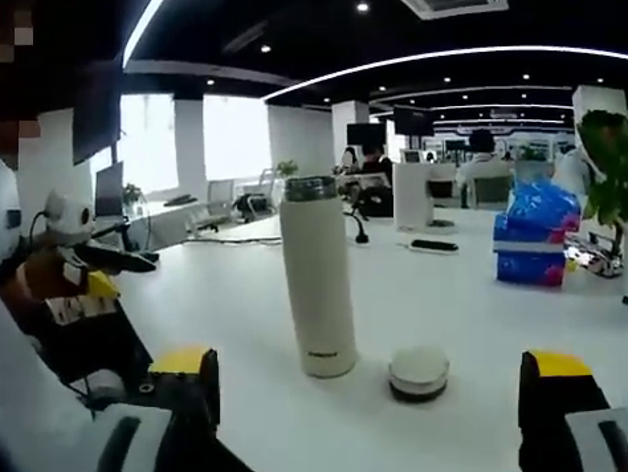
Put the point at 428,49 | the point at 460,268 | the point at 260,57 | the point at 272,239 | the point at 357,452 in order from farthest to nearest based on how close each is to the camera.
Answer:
the point at 260,57 → the point at 428,49 → the point at 272,239 → the point at 460,268 → the point at 357,452

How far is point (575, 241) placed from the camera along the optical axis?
0.43m

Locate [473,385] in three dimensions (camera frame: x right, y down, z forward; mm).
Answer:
(155, 156, 221)

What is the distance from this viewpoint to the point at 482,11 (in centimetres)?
178.1

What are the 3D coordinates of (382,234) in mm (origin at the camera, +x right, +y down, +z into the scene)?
(212, -6, 852)

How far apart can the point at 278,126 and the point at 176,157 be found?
239.0cm

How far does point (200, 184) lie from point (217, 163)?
56.8 cm

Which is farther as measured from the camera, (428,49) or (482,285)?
(428,49)

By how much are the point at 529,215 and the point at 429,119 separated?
344.2cm

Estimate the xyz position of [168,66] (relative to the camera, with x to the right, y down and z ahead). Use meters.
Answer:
(-2.521, -2.656, 3.499)

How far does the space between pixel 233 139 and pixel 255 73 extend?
145.0cm

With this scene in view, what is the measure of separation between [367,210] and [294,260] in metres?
0.91

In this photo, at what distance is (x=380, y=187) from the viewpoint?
1130 mm

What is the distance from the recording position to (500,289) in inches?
15.68

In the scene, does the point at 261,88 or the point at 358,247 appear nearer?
the point at 358,247

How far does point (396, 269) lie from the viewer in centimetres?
56.3

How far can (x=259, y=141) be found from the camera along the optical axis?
5.86 m

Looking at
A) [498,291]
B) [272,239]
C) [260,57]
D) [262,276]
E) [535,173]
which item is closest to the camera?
[498,291]

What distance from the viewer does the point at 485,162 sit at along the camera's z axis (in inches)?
79.61

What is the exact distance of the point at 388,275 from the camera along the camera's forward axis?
1.769ft

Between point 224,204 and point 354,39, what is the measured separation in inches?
122.08

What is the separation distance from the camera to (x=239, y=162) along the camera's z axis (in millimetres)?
5546

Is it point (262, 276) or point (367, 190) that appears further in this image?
point (367, 190)
